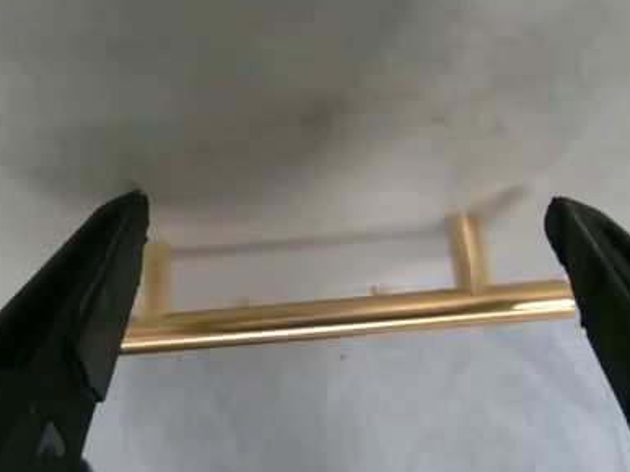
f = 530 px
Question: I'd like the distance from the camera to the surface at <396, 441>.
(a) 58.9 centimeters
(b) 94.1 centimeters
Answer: (a)

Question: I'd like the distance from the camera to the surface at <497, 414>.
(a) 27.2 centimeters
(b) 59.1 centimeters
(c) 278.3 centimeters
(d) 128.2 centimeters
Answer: (b)

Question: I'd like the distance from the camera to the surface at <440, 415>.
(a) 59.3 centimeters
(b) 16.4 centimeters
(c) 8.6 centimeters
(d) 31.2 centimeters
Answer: (a)

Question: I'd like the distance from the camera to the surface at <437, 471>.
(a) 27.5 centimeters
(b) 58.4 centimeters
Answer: (b)

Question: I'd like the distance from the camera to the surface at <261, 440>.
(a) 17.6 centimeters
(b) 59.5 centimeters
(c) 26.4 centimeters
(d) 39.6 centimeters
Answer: (b)

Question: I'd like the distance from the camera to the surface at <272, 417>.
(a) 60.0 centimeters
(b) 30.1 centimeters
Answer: (a)

